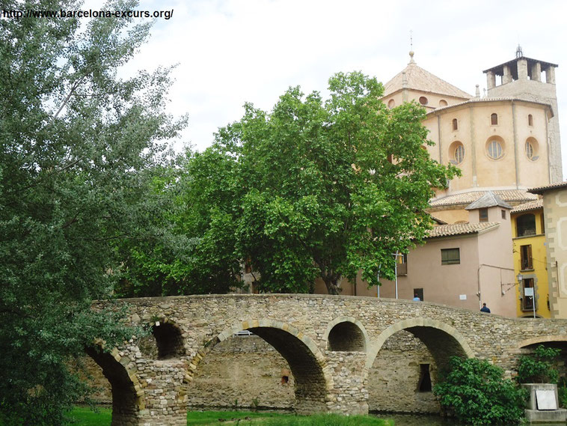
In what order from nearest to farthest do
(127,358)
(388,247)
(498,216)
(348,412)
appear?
1. (127,358)
2. (348,412)
3. (388,247)
4. (498,216)

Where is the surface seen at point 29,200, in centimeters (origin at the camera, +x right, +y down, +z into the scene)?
(-557, -28, 1494)

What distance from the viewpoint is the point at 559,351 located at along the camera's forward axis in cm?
2969

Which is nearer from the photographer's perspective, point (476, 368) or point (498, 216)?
point (476, 368)

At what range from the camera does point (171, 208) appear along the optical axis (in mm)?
16547

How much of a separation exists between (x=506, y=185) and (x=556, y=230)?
1287 centimetres

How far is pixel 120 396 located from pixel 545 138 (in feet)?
121

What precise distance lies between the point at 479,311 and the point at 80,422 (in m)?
18.4

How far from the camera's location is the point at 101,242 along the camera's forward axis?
16062mm

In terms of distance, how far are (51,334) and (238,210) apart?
17909 mm

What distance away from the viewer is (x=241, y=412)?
3047cm

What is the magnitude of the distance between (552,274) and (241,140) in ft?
55.1

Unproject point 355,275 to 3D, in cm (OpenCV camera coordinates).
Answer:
(326, 280, 3072)

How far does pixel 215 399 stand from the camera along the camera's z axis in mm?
34062

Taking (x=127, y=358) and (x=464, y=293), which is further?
(x=464, y=293)

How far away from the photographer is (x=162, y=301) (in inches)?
893

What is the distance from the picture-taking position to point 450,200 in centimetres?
4547

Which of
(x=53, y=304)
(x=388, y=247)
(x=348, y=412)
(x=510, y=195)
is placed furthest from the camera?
(x=510, y=195)

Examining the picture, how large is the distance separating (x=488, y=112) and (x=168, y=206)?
1420 inches

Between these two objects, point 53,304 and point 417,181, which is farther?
point 417,181

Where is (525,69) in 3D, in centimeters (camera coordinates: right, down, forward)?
(2282, -1354, 6419)

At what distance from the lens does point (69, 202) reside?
14664mm

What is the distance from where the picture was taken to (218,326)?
77.3ft
